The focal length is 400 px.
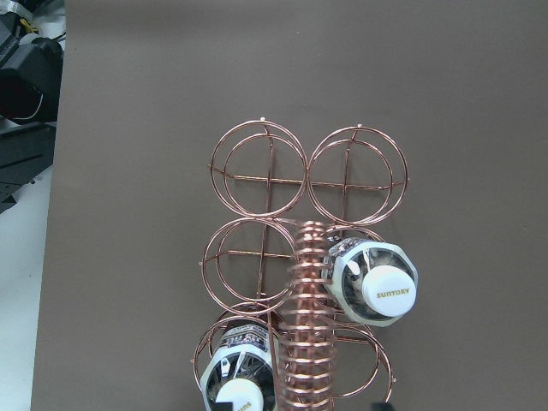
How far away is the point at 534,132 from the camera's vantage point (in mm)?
446

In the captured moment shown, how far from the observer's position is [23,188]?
0.590m

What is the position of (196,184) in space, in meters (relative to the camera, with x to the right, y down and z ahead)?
(-0.093, -0.028, 0.474)

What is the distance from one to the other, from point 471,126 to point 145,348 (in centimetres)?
45.7

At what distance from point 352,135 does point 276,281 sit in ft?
0.625

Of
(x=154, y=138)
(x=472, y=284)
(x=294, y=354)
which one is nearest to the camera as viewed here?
(x=294, y=354)

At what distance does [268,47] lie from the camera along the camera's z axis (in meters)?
0.472

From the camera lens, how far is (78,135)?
1.591 feet

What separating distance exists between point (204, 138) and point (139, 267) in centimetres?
17.3

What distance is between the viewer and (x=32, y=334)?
23.03 inches

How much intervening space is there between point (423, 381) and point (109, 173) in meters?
0.438

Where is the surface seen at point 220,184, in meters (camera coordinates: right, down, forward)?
(-0.064, -0.028, 0.472)

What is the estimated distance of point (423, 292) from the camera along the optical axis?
45.0 centimetres

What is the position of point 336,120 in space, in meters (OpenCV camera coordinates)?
(0.073, -0.102, 0.464)

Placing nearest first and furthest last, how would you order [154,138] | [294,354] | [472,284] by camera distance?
1. [294,354]
2. [472,284]
3. [154,138]

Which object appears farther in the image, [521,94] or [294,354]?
[521,94]

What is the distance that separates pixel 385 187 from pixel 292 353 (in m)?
0.245

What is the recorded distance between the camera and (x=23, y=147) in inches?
19.00

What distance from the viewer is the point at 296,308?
0.287 metres

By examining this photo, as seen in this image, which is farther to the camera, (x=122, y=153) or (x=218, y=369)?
(x=122, y=153)

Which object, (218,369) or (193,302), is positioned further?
(193,302)

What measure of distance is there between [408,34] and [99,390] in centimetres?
55.5

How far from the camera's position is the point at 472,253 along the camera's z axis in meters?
0.447
